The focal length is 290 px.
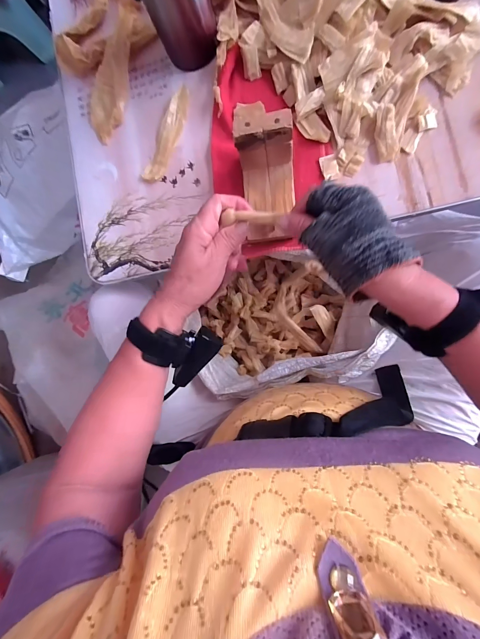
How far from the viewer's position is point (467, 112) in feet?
1.071

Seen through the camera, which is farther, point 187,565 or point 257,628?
point 187,565

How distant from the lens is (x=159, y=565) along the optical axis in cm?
15.9

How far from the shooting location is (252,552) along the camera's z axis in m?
0.155

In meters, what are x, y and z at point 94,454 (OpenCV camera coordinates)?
(-0.132, 0.123, 0.263)

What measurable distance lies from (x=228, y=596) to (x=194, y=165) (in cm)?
42.1

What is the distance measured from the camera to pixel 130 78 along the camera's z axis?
0.397 m

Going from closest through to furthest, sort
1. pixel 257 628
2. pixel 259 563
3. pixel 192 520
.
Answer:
1. pixel 257 628
2. pixel 259 563
3. pixel 192 520

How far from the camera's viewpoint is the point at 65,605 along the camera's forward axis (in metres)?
0.167

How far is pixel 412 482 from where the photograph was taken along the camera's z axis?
18.0cm

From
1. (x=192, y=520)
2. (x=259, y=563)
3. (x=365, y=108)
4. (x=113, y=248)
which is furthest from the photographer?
(x=113, y=248)

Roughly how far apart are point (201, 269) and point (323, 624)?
0.245m

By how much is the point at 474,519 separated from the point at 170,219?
0.400 meters

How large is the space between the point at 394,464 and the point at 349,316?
0.921 ft

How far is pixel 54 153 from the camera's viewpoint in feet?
2.089

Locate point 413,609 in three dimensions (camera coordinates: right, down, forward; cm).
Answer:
(7.7, 12.9, 12.9)

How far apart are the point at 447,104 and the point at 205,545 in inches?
19.20

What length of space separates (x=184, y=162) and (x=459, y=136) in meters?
0.330

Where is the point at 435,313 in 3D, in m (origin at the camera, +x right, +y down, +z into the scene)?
(0.155, -0.005, 0.229)

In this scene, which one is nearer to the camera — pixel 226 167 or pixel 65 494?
pixel 65 494

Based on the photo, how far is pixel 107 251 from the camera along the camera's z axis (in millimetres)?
407

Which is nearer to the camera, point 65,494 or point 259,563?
point 259,563

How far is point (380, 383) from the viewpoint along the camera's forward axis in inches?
15.77
